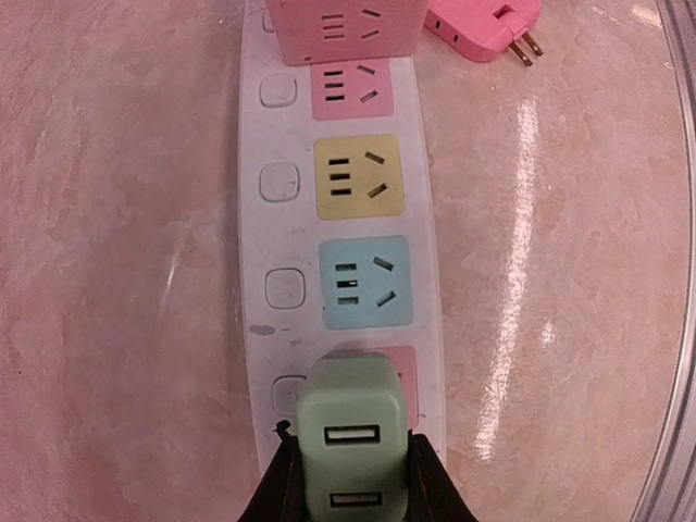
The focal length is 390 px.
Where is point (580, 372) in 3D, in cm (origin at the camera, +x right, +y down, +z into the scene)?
(11.9, 5.7, 16.8)

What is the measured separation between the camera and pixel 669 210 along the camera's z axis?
0.565 ft

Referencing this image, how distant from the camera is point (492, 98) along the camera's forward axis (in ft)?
0.590

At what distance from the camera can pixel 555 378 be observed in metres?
0.168

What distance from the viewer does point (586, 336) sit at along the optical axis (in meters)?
0.169

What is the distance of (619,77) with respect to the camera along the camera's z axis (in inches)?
7.07

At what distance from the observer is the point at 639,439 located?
0.163 metres

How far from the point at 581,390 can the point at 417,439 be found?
13.8 centimetres

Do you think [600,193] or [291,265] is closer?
[291,265]

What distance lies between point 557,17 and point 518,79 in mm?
67

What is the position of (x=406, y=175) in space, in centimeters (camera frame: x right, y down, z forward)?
(2.2, -3.4, 14.7)

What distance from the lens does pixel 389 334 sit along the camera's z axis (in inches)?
5.63

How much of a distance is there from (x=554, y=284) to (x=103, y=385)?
0.243 m

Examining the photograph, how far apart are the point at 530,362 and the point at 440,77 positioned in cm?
15.1

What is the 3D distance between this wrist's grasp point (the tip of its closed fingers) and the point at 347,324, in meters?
0.056

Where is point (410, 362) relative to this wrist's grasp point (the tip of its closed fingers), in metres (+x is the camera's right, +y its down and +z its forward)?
(0.022, -0.012, 0.047)

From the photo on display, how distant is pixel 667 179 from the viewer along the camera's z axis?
17.4 centimetres

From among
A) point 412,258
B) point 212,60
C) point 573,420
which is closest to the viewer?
point 412,258

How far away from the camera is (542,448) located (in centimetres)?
16.5

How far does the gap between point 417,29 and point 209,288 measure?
0.485 feet

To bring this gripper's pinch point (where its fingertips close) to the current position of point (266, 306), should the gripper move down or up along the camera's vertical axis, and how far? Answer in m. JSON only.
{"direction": "up", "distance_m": 0.034}

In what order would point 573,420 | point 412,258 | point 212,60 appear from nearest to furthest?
1. point 412,258
2. point 573,420
3. point 212,60

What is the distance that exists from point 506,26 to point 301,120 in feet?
0.410

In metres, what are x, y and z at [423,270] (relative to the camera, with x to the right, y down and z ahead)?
(0.028, 0.003, 0.144)

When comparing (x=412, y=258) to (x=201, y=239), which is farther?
(x=201, y=239)

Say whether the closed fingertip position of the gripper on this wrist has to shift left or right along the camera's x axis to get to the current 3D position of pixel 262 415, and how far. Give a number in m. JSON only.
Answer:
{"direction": "left", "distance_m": 0.036}

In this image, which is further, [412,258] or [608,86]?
[608,86]
